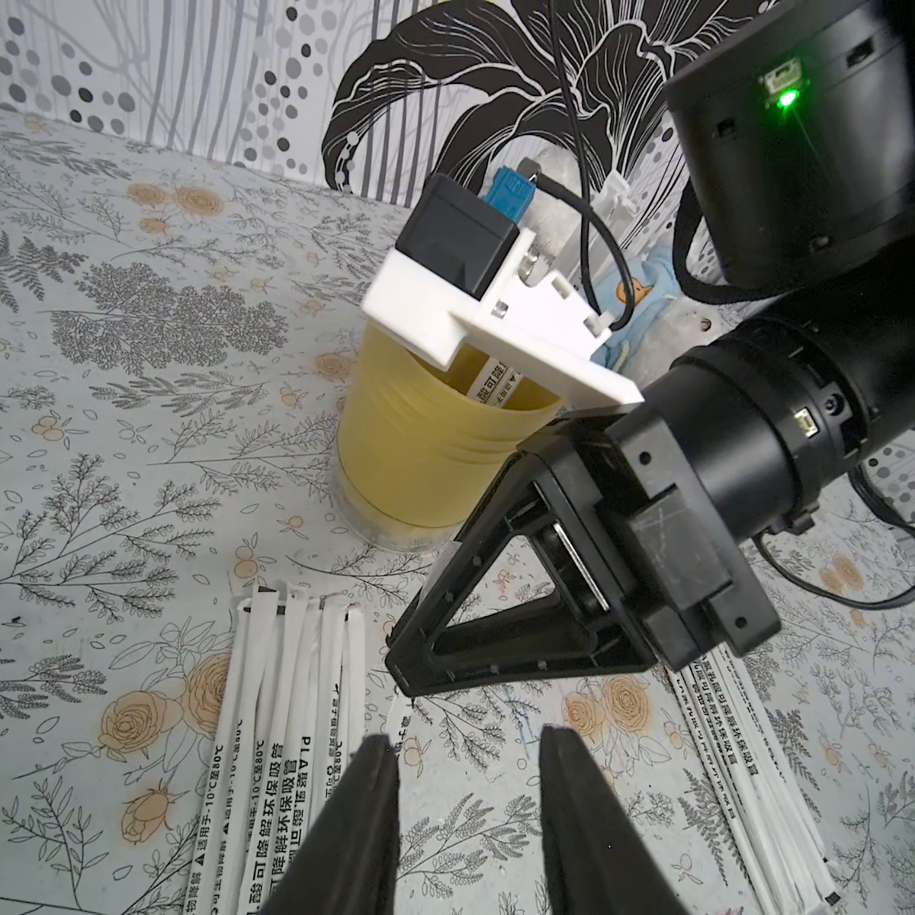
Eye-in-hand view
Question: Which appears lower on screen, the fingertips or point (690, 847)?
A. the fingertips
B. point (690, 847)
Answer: B

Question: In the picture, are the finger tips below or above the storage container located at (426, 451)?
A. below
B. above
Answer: A

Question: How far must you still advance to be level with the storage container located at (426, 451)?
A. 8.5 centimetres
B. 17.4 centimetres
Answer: B

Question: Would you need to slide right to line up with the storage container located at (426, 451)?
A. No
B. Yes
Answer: A

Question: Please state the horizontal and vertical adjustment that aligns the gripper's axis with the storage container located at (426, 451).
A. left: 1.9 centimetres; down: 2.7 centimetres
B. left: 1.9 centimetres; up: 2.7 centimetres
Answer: A

